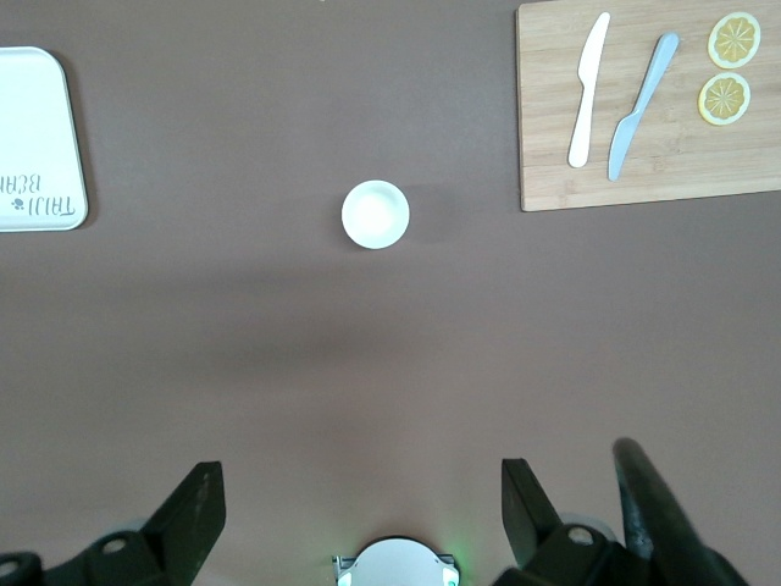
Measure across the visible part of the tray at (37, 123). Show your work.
True span ≈ 22.1 cm
Opposite edges: (44, 50), (44, 231)
Span in the image = 231 - 50 = 181 px
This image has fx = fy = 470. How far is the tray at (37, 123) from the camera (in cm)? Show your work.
Depth = focal length · true span / span in the image = 470 · 22.1 / 181 = 57.4 cm
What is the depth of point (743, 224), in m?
0.606
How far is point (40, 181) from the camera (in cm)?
60.7
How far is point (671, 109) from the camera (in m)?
0.565
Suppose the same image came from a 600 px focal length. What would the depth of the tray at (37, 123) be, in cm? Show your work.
Depth = focal length · true span / span in the image = 600 · 22.1 / 181 = 73.3 cm
